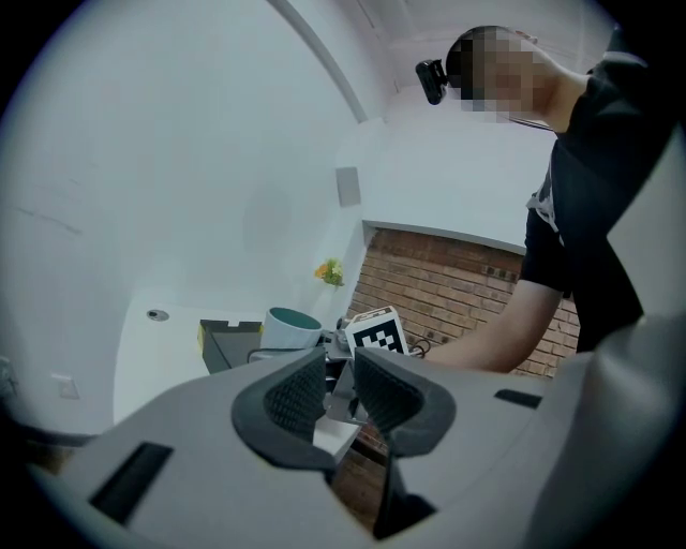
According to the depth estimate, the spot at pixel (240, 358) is 24.9 cm from the camera.
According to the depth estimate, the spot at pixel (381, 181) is 89.2 cm from the camera.
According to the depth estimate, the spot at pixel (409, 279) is 85.8 cm from the camera.
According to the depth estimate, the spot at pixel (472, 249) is 72.1 cm from the camera.
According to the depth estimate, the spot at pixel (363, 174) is 81.0 cm from the camera.
